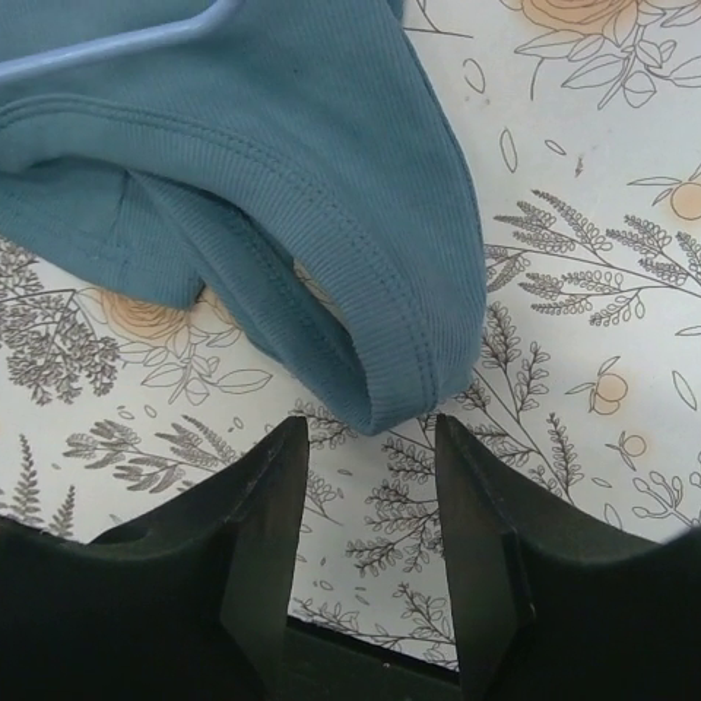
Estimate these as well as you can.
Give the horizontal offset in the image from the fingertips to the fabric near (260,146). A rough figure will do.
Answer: left by 3 cm
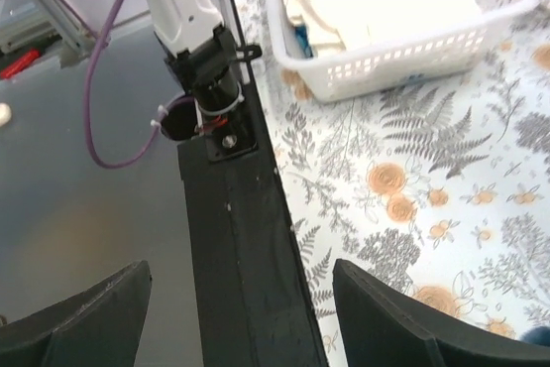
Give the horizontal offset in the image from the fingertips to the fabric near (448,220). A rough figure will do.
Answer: right by 21 cm
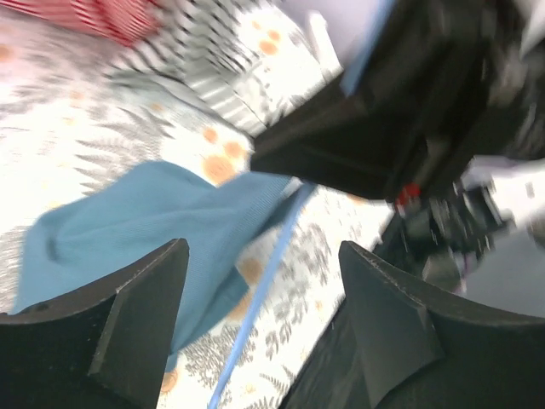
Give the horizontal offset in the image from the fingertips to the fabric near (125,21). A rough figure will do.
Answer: left by 16 cm
